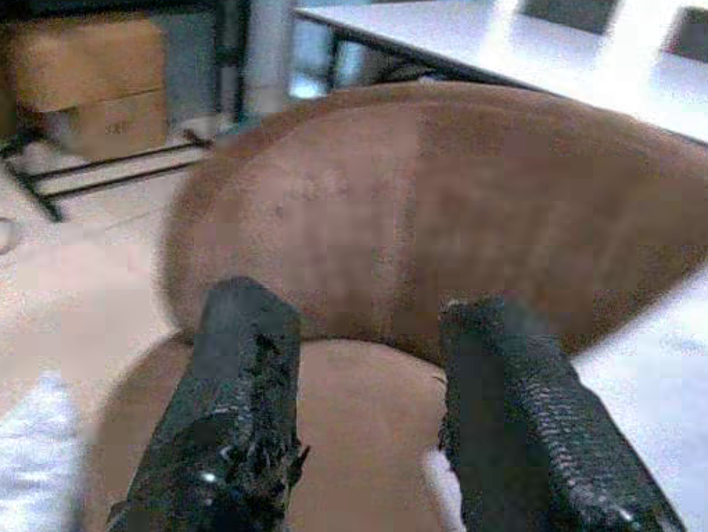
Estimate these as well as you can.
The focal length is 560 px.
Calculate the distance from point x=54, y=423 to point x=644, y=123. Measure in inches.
33.0 inches
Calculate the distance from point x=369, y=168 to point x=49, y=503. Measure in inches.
21.5 inches
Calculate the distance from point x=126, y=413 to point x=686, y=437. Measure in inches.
22.9 inches
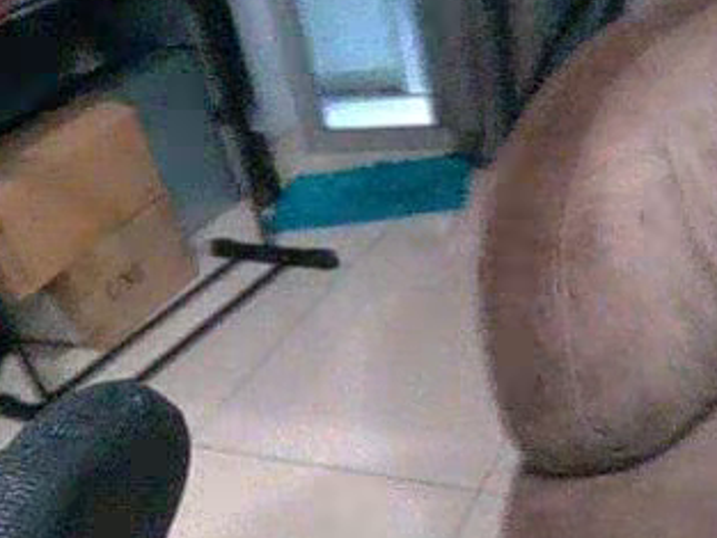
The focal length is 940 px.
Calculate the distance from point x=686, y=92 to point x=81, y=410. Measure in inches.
32.3 inches
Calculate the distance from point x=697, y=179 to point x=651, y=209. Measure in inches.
2.3 inches
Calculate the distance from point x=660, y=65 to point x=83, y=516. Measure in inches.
32.9 inches
